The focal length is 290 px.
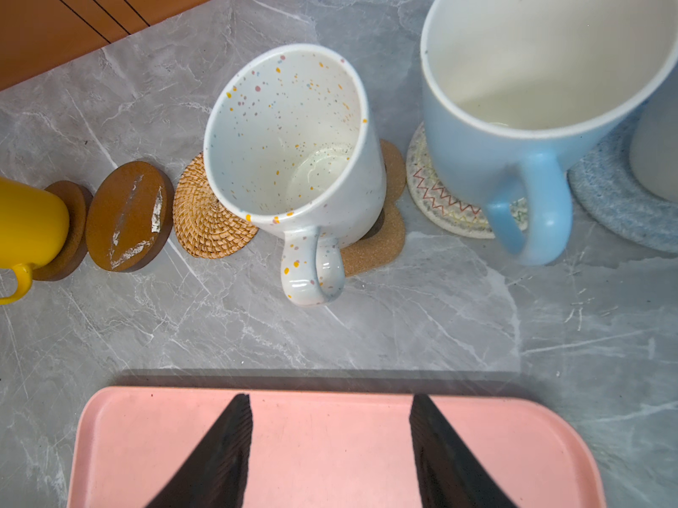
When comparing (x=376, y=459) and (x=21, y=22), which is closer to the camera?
(x=376, y=459)

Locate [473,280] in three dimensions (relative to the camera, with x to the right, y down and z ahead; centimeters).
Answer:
(9.1, 1.7, 19.5)

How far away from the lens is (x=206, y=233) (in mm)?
261

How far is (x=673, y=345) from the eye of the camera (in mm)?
161

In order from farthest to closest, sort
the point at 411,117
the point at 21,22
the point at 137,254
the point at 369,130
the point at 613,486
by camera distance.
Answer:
the point at 21,22 → the point at 137,254 → the point at 411,117 → the point at 613,486 → the point at 369,130

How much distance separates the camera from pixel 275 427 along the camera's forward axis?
0.702 ft

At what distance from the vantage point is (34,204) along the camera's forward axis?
0.27 m

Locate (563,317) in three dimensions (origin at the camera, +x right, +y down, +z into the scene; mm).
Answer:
(138, 36, 178)

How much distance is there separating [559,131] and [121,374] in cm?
35.6

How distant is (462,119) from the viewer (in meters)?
0.10

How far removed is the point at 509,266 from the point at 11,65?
0.71 m

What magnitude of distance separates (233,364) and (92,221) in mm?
219

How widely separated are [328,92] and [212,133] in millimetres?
69

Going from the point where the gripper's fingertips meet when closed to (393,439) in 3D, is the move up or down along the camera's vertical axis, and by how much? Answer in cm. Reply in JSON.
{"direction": "down", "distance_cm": 6.5}

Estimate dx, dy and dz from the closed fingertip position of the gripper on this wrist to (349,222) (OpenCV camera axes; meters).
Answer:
(0.008, -0.065, 0.064)

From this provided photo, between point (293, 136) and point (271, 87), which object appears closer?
point (271, 87)

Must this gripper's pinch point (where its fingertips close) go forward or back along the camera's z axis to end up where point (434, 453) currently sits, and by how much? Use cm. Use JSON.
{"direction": "back", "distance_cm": 2.0}

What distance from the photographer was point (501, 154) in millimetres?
108

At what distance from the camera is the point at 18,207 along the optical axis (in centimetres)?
25.9

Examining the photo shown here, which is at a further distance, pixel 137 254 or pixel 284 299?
pixel 137 254

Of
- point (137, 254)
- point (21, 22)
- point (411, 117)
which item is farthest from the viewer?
point (21, 22)

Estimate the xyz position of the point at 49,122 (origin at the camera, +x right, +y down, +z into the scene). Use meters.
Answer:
(-0.392, -0.167, 0.376)

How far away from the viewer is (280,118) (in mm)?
183

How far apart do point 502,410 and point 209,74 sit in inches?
15.16

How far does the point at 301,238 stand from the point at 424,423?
88 millimetres

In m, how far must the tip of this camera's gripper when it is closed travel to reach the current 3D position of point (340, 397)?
0.11

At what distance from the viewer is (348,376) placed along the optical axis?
0.21 m
